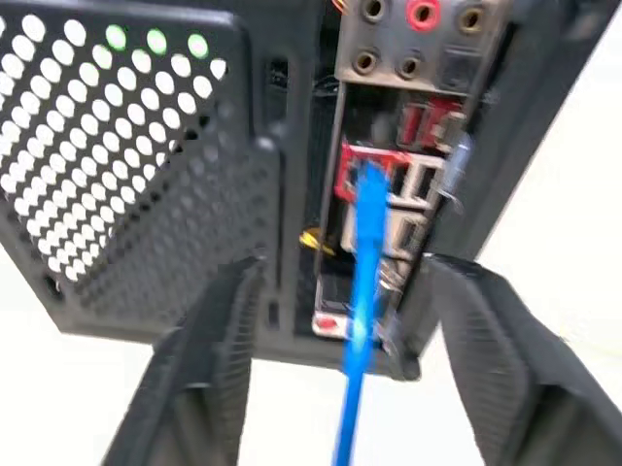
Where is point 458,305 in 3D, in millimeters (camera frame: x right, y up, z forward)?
(33, -16, 83)

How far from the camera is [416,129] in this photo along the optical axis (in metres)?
0.114

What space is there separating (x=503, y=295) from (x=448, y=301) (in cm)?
1.6

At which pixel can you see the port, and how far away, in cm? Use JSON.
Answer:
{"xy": [352, 175], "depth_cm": 12.4}

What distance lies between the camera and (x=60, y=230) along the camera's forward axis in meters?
0.148

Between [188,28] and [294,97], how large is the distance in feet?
0.105

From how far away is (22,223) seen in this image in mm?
147

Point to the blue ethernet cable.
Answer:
[362, 272]

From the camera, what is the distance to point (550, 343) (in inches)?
2.54

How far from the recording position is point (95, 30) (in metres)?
0.098

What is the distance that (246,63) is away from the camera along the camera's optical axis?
0.331 feet

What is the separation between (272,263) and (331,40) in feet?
0.279

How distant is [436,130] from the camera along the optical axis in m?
0.113

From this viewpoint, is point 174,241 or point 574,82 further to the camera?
point 174,241

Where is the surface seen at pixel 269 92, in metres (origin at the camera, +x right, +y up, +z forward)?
(-0.010, 0.039, 0.106)

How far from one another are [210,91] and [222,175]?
0.091 ft

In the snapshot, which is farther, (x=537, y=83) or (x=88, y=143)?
(x=88, y=143)

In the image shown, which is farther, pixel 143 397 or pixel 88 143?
pixel 88 143

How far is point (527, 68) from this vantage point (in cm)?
9.7
